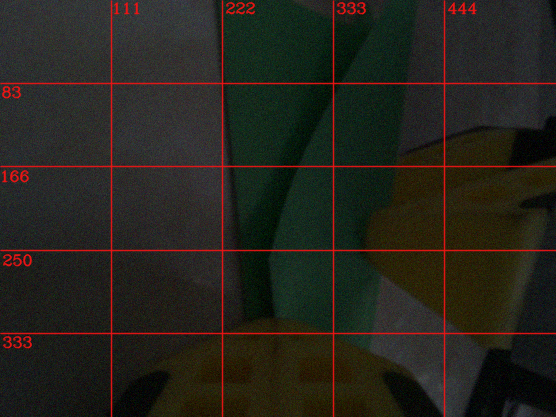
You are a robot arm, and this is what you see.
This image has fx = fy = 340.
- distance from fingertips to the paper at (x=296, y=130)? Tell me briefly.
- It's 58 mm.
